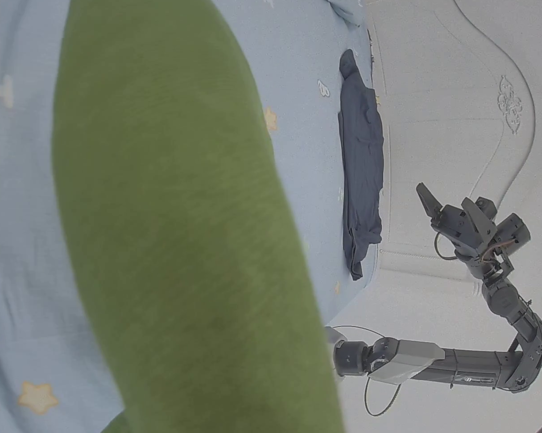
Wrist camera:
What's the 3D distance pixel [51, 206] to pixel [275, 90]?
13.2 inches
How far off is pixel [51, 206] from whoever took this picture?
5.0 inches
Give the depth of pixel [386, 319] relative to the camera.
36.1 inches
